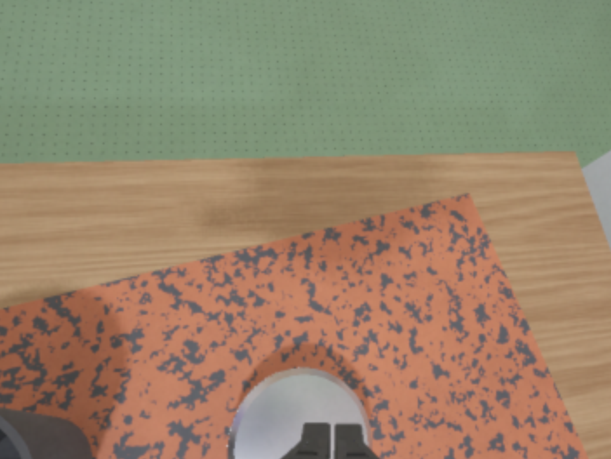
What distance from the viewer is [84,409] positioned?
0.900 ft

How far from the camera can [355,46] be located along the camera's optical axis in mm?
1256

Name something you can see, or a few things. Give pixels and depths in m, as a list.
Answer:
- can (284, 418): 0.254 m

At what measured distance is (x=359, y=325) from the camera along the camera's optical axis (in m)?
0.313

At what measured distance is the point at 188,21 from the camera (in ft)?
3.937

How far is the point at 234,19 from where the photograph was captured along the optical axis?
4.017 ft

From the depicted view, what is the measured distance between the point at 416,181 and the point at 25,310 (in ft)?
0.979

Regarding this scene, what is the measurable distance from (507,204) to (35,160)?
3.373ft

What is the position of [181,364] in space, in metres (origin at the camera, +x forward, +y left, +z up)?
(0.289, 0.080, -0.088)

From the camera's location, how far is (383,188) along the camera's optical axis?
1.160ft

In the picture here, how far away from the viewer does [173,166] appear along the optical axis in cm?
33.5

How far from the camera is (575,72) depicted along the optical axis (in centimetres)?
135.3

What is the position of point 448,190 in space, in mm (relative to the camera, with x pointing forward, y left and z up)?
(362, -124, 34)
